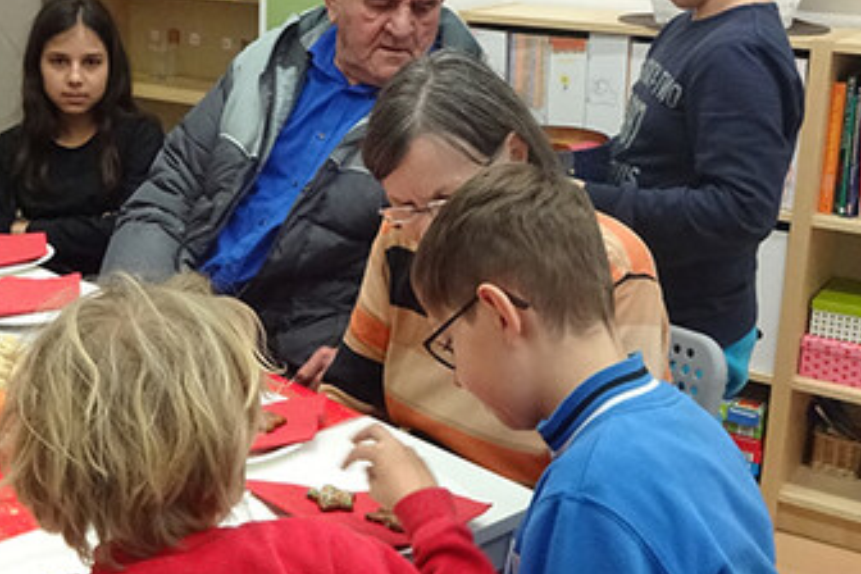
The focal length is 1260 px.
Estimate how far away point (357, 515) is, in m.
1.326
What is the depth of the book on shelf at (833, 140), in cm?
274.0
